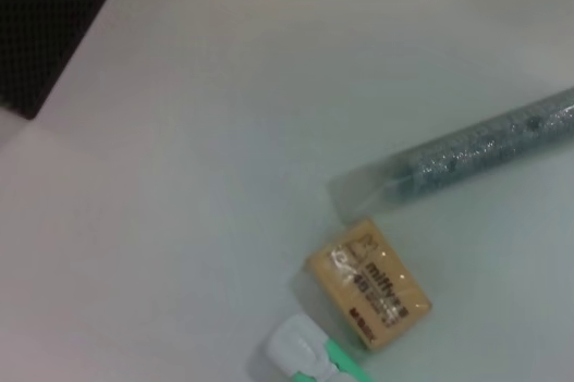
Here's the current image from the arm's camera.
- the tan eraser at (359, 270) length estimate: 3.1 cm
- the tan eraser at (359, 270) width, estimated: 2.2 cm
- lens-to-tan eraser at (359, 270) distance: 18.4 cm
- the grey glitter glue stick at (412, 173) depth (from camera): 19.0 cm
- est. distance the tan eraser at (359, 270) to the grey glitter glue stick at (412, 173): 3.2 cm
